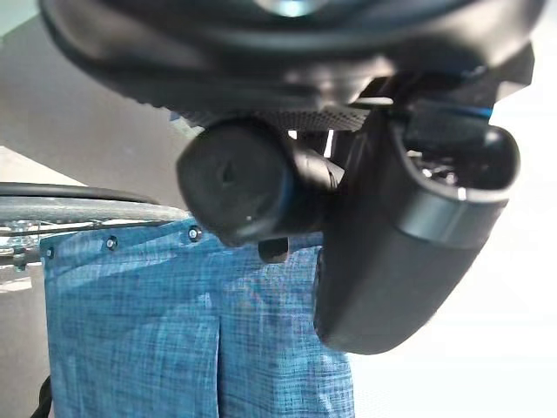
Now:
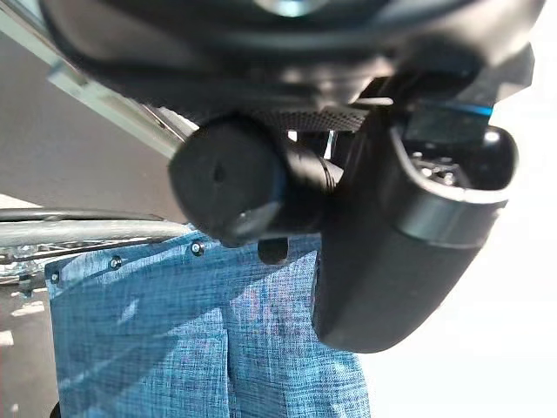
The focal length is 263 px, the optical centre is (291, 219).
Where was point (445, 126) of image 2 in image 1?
on the gripper
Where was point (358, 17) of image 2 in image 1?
on the gripper
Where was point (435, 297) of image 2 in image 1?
on the gripper
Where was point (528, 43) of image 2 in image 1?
on the gripper
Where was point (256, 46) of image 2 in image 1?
on the gripper
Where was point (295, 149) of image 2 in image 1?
on the gripper
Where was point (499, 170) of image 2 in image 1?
on the gripper
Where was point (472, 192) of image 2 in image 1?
on the gripper
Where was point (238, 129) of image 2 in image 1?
on the gripper
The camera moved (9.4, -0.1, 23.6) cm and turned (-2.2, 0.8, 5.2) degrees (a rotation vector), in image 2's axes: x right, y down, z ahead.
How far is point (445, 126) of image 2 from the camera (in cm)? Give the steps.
In image 1: it moves with the camera, so can't triangulate
Depth ≈ 5.1 cm
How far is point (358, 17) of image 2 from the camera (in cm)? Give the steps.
In image 1: it moves with the camera, so can't triangulate
Depth ≈ 3.7 cm
